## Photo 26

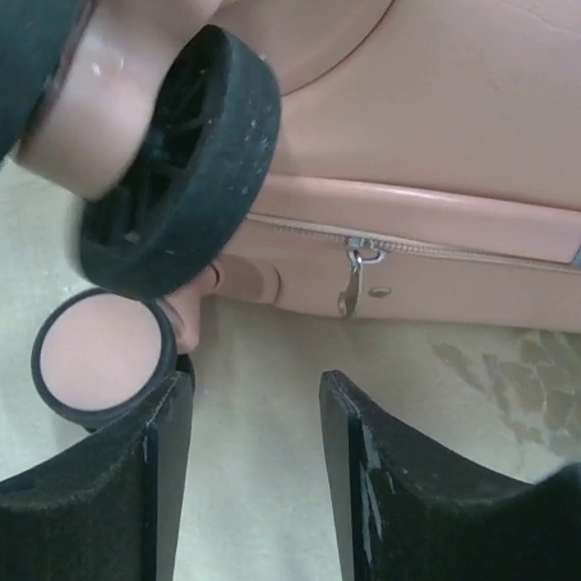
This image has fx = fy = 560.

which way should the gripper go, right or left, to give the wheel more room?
Right
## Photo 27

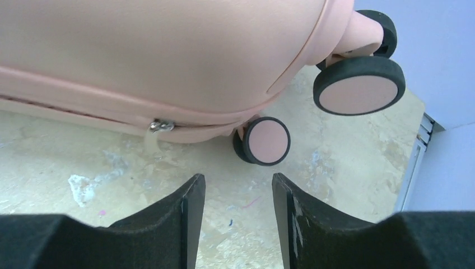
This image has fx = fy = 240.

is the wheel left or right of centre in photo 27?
Right
